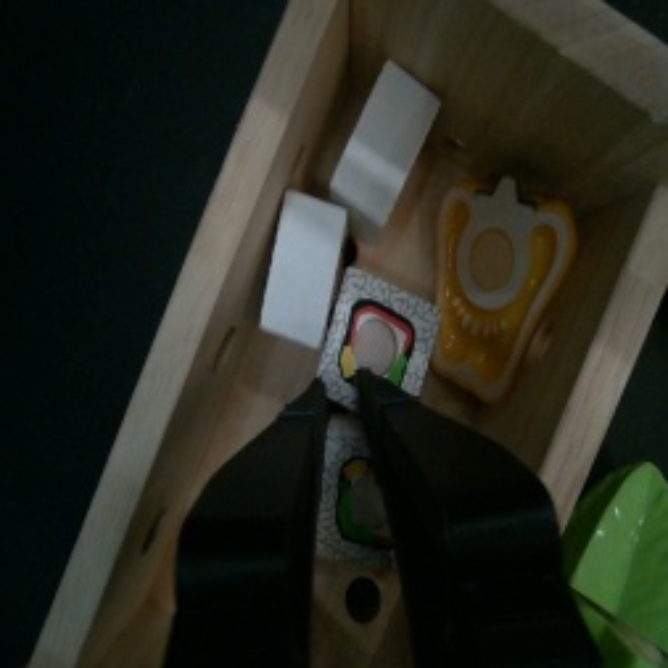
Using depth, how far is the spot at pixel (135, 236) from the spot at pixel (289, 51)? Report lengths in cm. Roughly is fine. ~10 cm
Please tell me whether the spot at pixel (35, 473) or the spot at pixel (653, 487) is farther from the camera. The spot at pixel (35, 473)
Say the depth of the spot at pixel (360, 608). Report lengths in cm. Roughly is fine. ~17 cm
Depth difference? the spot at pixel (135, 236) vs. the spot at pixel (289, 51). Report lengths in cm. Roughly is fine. ~7 cm
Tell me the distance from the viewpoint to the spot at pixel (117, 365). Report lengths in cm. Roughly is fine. ~17 cm
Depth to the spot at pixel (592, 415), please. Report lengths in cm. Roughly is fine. ~10 cm
